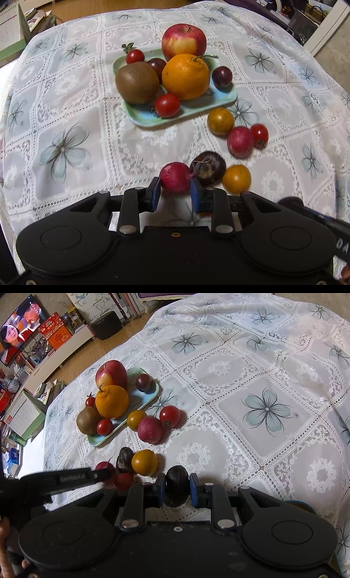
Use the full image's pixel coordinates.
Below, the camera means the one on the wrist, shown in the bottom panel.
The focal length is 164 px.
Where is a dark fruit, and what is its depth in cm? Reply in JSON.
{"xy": [176, 485], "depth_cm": 13.1}
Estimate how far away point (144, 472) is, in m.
0.218
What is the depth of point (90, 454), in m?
0.298
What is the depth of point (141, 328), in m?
1.563
